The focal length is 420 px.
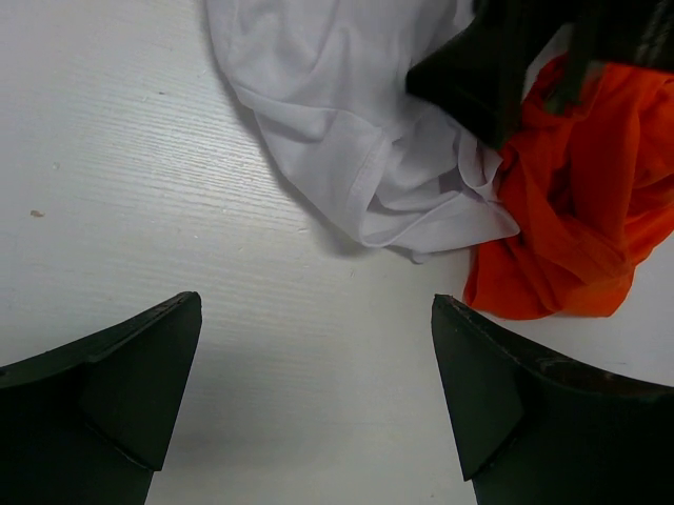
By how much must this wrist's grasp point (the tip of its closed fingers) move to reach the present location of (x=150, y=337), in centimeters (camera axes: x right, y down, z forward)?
(-4.2, 0.5, -4.0)

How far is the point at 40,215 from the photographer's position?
23.3cm

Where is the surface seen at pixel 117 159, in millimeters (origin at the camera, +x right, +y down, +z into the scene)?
(-127, -58, 247)

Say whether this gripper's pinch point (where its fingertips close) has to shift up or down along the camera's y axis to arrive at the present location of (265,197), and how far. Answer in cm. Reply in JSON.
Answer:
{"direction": "up", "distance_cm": 5.7}

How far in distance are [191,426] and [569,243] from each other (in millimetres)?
280

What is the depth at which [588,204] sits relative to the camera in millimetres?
294

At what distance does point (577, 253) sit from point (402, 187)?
131mm

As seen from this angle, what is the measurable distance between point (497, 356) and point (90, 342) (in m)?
0.093

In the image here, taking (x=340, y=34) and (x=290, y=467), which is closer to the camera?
(x=340, y=34)

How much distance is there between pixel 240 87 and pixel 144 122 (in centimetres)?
6.2

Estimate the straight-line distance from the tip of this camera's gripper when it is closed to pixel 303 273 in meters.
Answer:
0.139

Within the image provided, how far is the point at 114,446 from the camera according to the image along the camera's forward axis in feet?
0.302

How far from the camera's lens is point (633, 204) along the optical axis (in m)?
0.325

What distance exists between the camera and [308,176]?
280 millimetres

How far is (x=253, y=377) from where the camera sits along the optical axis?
0.906 feet

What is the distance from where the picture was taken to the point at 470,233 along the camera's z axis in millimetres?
313

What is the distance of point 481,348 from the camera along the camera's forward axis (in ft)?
0.323

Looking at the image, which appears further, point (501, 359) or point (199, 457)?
point (199, 457)

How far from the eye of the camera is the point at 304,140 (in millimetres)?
267

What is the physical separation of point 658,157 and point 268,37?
0.876 feet

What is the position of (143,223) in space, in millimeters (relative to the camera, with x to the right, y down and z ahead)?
(-113, -20, 252)

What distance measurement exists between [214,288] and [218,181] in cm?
6.9

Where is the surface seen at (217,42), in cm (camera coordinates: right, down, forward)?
(-7.0, -13.4, 25.8)

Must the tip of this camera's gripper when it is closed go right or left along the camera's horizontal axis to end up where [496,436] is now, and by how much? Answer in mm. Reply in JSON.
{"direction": "right", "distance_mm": 42}

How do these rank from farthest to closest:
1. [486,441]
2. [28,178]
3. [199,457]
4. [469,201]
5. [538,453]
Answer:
[469,201] > [199,457] > [28,178] > [486,441] > [538,453]

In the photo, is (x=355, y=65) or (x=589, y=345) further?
(x=589, y=345)

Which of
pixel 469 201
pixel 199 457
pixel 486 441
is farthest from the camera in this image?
pixel 469 201
